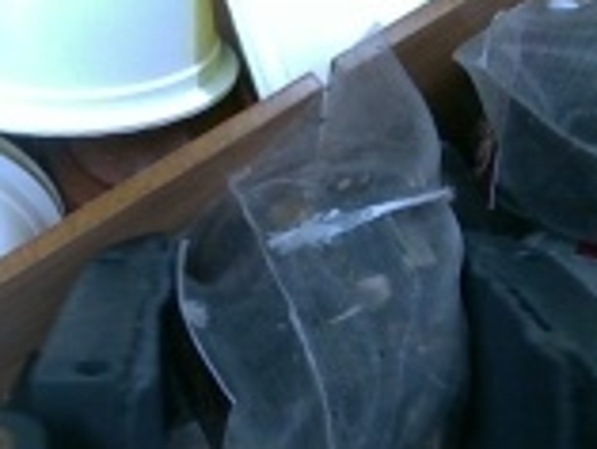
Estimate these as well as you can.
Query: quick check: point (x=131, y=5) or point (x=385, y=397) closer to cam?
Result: It's point (x=385, y=397).
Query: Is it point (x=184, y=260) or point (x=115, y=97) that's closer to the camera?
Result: Going with point (x=184, y=260).
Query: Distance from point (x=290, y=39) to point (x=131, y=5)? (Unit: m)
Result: I get 0.022 m.
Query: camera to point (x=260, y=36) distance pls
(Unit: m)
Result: About 0.114 m.
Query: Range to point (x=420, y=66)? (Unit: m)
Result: Somewhere near 0.108 m.
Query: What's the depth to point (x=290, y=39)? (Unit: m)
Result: Estimated at 0.114 m.
